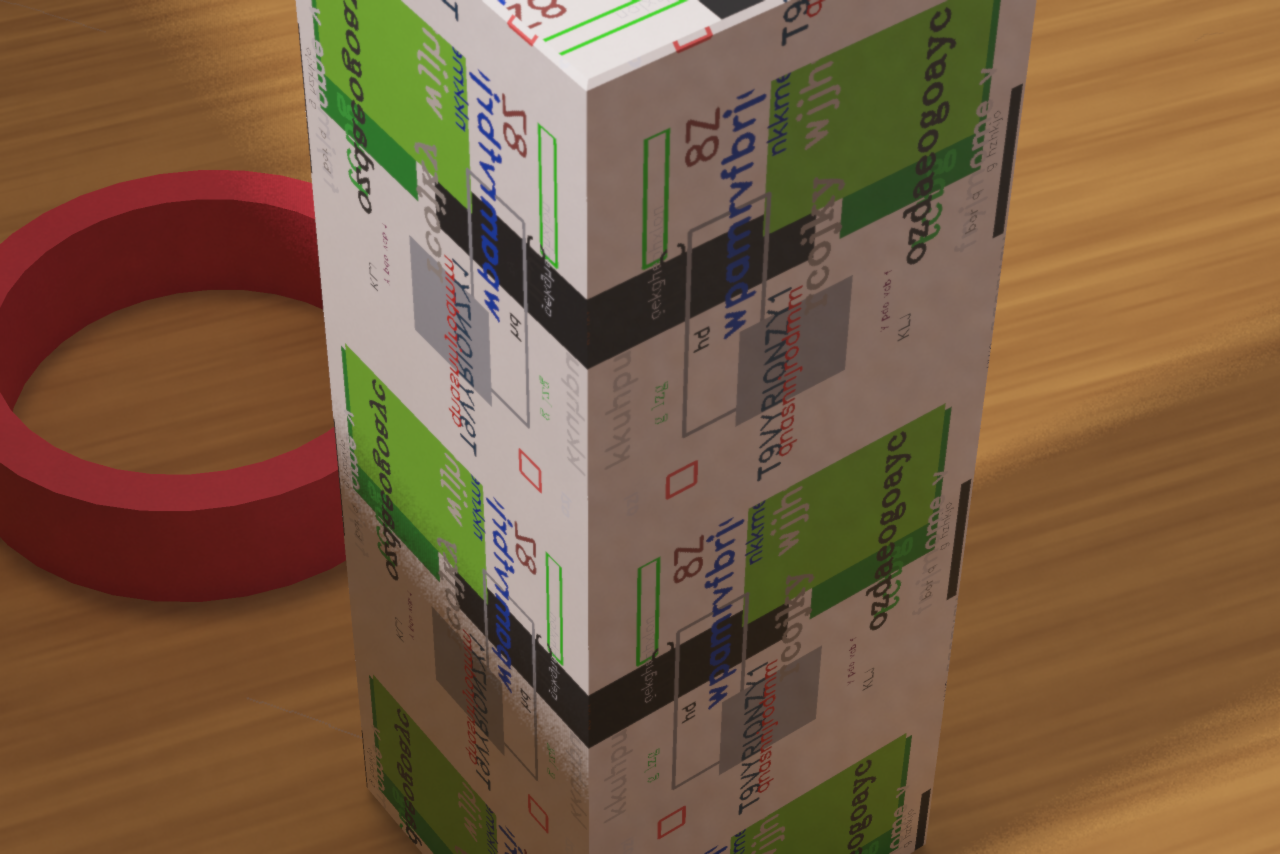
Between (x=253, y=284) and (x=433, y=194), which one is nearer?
(x=433, y=194)

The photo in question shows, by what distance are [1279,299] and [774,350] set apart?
0.792ft

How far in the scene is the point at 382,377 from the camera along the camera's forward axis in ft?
1.345

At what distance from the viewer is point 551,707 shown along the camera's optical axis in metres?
0.410

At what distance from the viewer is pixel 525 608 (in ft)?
1.320

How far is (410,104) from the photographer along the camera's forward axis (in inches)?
14.30

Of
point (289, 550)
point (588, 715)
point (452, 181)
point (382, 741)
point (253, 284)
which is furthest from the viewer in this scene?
point (253, 284)

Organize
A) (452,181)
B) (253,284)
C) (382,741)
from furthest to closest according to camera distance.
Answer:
(253,284)
(382,741)
(452,181)

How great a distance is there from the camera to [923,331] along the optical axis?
1.294 feet

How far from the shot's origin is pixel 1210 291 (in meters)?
0.590

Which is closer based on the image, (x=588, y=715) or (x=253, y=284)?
(x=588, y=715)

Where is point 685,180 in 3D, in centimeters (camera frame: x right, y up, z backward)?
(0.5, 2.9, -34.3)

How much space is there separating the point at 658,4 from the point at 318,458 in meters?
0.203

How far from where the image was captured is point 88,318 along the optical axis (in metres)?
0.578

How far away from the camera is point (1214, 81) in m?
0.639

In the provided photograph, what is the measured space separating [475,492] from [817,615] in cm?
5.7

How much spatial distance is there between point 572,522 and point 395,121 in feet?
0.186

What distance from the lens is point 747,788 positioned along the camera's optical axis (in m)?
0.440

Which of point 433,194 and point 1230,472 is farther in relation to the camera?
point 1230,472

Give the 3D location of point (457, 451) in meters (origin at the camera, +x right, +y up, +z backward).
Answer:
(-0.025, -0.003, -0.399)

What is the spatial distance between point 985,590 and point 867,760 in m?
0.081

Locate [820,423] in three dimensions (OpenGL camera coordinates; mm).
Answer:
(24, 0, -392)

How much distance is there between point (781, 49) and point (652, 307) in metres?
0.036
